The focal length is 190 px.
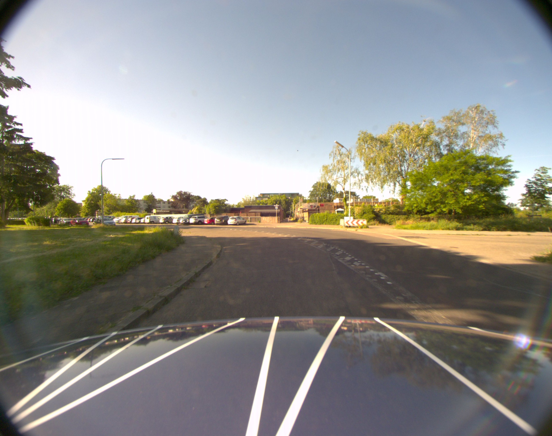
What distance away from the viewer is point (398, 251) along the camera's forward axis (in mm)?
8351

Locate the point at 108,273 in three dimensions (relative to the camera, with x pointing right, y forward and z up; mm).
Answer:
(-4118, 4736, -1292)

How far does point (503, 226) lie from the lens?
14803 mm

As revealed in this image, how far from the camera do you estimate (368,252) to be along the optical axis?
8196mm

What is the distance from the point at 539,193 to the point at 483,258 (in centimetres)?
1717

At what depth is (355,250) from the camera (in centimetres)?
846

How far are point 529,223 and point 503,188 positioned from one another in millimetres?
3864

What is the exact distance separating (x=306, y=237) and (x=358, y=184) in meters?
14.9

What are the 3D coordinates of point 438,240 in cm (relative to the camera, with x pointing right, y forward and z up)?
(949, 1143, -118)

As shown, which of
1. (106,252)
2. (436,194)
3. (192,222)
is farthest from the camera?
(192,222)

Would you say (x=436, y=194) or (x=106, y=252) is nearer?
(x=106, y=252)

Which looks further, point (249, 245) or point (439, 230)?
point (439, 230)

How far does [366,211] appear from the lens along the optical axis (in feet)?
79.7

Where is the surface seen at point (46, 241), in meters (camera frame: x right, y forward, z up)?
(-13.26, 11.14, -1.20)

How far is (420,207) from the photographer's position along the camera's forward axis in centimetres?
1958

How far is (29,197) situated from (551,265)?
49545 millimetres

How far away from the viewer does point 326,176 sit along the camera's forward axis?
2540 centimetres

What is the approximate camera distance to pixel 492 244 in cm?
997

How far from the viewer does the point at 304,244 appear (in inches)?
402

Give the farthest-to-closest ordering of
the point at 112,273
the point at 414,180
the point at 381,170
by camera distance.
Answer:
the point at 381,170, the point at 414,180, the point at 112,273

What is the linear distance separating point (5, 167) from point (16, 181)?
105 inches

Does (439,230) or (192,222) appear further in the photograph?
(192,222)

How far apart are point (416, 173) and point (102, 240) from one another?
24219 millimetres
